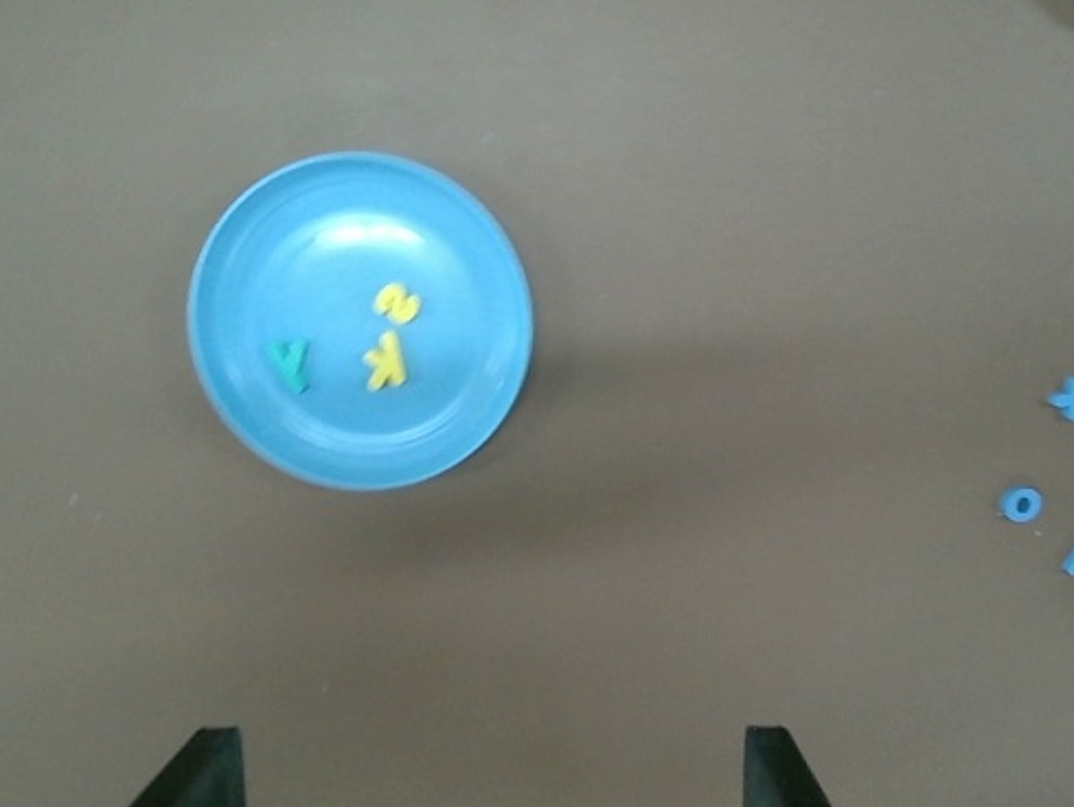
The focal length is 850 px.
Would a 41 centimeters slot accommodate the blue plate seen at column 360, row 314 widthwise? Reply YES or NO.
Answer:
YES
